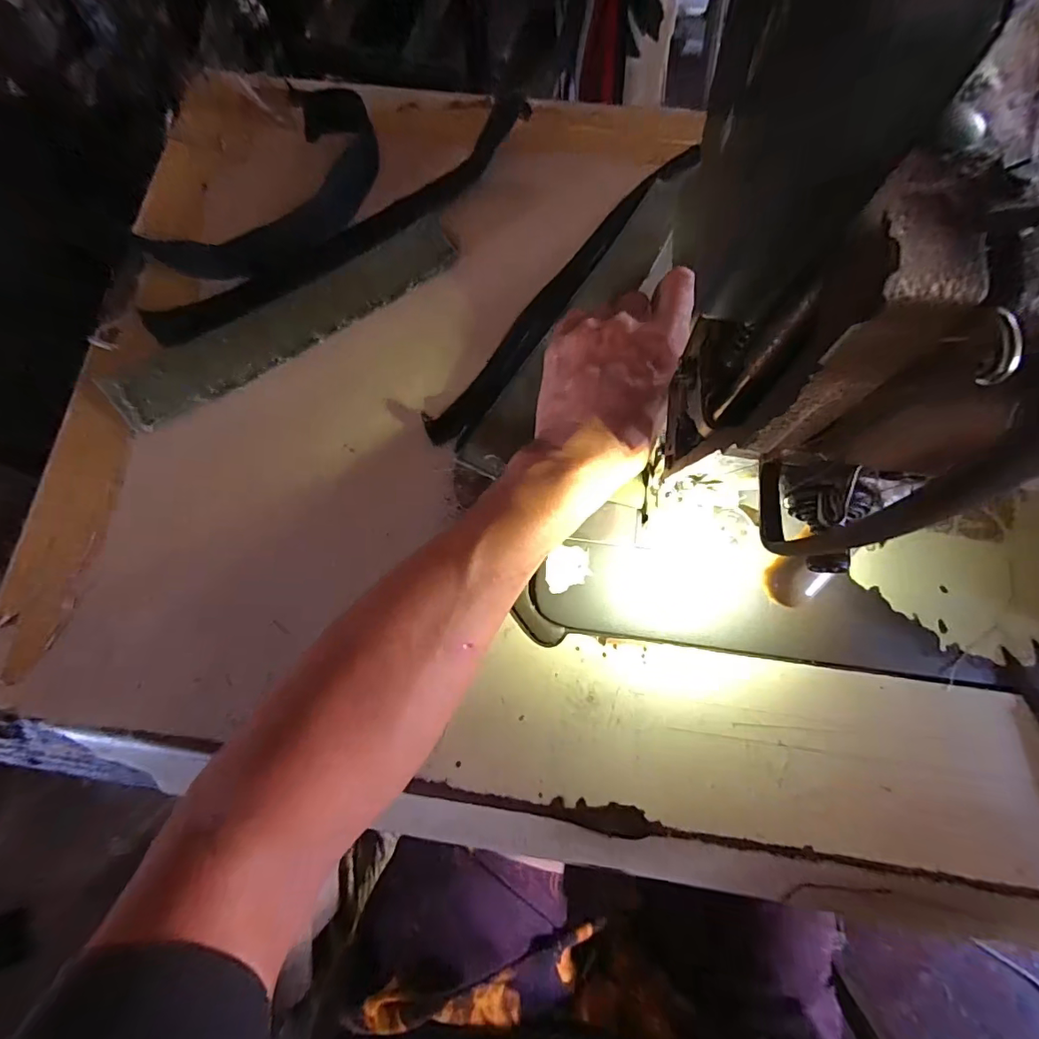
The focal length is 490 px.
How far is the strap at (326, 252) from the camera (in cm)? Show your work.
Edges: (155, 340), (530, 114)
True size ≈ 30.0 cm
Size in the image = √((530 - 155)² + (340 - 114)²) = 438 px
Depth = focal length · true size / size in the image = 490 · 30.0 / 438 = 33.6 cm
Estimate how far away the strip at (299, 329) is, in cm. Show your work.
Edges: (117, 409), (454, 243)
True size ≈ 24.5 cm
Size in the image = √((454 - 117)² + (409 - 243)²) = 376 px
Depth = focal length · true size / size in the image = 490 · 24.5 / 376 = 31.9 cm
